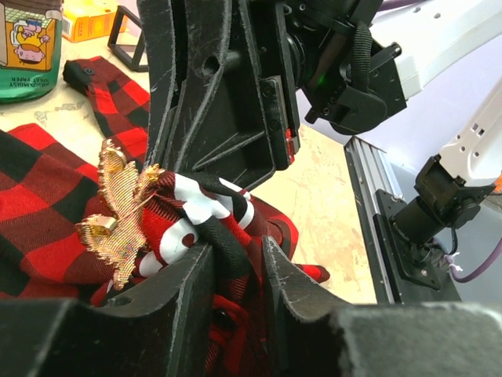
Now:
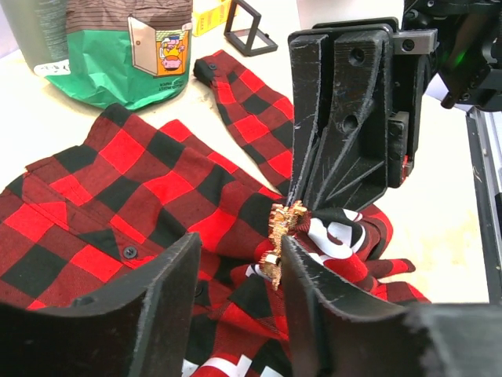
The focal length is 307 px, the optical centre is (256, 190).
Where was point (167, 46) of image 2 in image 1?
[23, 31]
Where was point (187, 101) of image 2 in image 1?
[52, 106]
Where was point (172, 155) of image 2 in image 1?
[22, 165]
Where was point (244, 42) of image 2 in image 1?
[131, 56]
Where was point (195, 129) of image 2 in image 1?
[62, 139]
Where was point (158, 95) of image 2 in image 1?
[8, 91]
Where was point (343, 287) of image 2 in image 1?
on the gripper
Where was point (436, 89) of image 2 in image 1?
[318, 124]
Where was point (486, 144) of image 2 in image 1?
[361, 174]
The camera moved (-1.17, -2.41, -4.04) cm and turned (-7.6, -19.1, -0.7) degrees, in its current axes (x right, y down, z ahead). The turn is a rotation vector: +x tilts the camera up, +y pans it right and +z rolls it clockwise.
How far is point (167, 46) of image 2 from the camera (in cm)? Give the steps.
In image 1: (23, 31)
Lens distortion: small
With the camera's turn undone = (23, 31) rotated by (7.6, 19.1, 0.7) degrees = (147, 6)
Shift in y = 6 - 46 = -40 px
Pixels from centre = 6 - 190 = -184 px
Depth = (focal length * move down - pixels from centre * move ahead) / shift = (307 * (-2.41) - (-184) * (-4.04)) / (-40) = (-739.87 - 743.36) / (-40) = -1483.23 / (-40) = 37.1 cm
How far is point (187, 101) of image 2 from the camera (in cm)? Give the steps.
In image 1: (52, 106)
Lens distortion: small
With the camera's turn undone = (52, 106) rotated by (7.6, 19.1, 0.7) degrees = (173, 74)
Shift in y = 74 - 101 = -27 px
Pixels from centre = 74 - 190 = -116 px
Depth = (focal length * move down - pixels from centre * move ahead) / shift = (307 * (-2.41) - (-116) * (-4.04)) / (-27) = (-739.87 - 468.64) / (-27) = -1208.51 / (-27) = 44.8 cm
